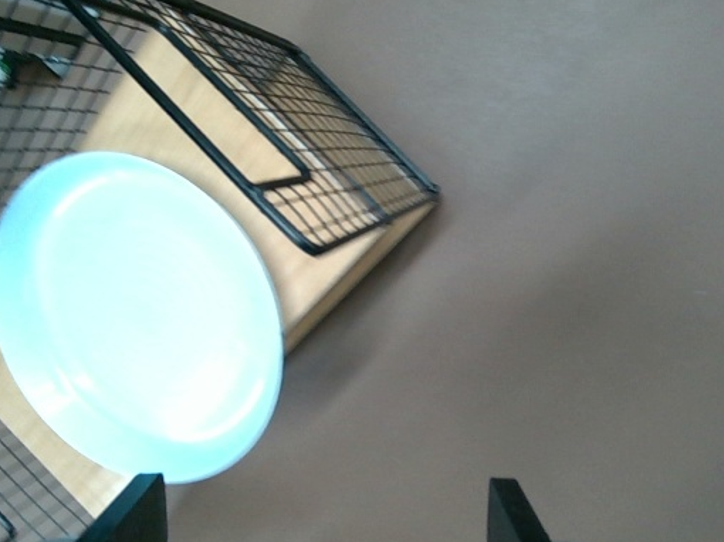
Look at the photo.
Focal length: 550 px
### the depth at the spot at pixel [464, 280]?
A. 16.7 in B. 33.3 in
A

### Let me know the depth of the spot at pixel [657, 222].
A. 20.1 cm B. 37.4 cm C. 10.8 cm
B

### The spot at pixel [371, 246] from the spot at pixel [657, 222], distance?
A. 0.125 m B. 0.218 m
B

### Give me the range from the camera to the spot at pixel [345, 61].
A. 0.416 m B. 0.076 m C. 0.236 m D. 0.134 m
A

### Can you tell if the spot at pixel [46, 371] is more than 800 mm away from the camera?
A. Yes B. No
B

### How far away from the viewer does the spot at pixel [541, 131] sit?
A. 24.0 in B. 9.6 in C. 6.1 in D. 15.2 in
D

